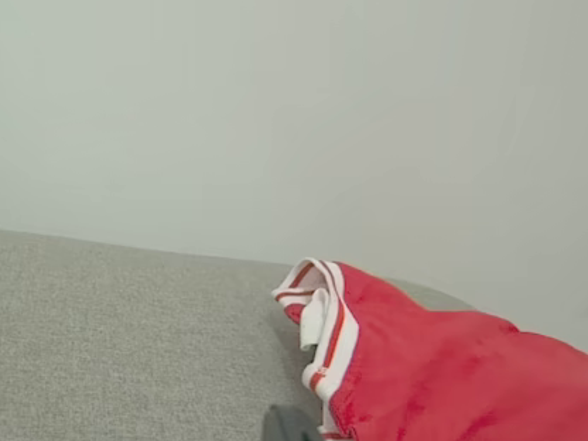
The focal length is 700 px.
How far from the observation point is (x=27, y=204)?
621 millimetres

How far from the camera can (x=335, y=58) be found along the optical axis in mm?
655

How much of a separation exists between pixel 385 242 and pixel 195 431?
478 millimetres

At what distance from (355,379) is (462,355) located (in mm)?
70

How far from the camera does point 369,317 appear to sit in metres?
0.34

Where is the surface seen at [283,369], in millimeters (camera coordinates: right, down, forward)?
(-5, 75, 351)

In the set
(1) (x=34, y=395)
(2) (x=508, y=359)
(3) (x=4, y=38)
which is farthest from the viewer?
(3) (x=4, y=38)

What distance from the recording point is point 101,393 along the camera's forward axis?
28.2 centimetres

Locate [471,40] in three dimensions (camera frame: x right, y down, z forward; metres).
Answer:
(0.149, -0.154, 0.683)

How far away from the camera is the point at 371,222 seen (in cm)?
72.2

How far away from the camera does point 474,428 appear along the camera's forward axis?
0.30m

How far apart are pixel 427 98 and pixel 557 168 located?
160mm

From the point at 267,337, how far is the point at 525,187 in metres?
0.45

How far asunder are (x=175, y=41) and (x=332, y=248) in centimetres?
25.2

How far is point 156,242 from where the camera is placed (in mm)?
668

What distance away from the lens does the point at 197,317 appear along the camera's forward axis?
37.6 cm

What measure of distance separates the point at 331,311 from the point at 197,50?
0.36m

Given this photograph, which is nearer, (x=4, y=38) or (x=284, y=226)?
(x=4, y=38)

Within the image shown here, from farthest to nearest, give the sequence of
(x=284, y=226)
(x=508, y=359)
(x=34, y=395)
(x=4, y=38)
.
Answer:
(x=284, y=226) > (x=4, y=38) > (x=508, y=359) > (x=34, y=395)

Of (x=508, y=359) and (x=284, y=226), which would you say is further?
(x=284, y=226)

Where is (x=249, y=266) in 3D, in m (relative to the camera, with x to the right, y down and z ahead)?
(-0.030, 0.032, 0.481)

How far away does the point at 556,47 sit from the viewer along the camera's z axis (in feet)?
2.32

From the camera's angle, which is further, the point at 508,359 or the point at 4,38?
the point at 4,38
